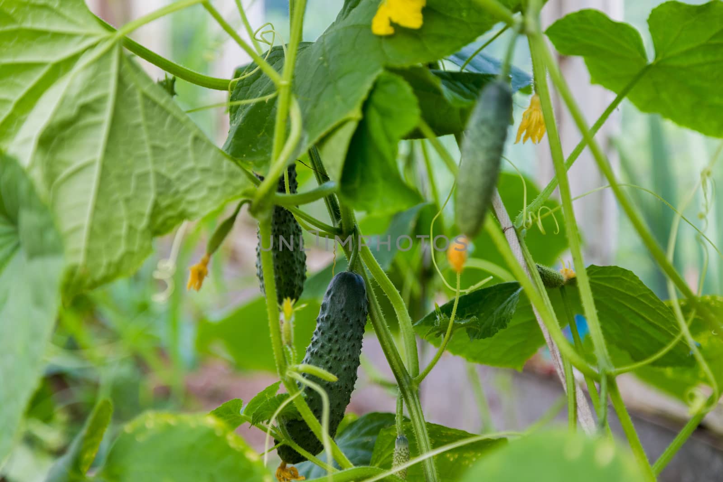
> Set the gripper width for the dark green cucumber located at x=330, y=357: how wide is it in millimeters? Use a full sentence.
The dark green cucumber located at x=330, y=357 is approximately 29 mm in width.
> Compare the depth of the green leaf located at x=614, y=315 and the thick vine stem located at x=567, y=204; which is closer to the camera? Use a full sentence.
Out of the green leaf located at x=614, y=315 and the thick vine stem located at x=567, y=204, closest to the camera is the thick vine stem.
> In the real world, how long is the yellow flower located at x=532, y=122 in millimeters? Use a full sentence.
At full length, the yellow flower located at x=532, y=122 measures close to 24 mm.
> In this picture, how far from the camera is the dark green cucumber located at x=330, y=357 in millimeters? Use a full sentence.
The camera is separated from the dark green cucumber located at x=330, y=357 by 484 mm.
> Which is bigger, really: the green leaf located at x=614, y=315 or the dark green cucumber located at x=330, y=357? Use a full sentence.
Of the green leaf located at x=614, y=315 and the dark green cucumber located at x=330, y=357, the bigger one in real life is the green leaf.
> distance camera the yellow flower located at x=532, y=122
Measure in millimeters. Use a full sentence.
Measured from the camera, the yellow flower located at x=532, y=122 is 441 mm away.
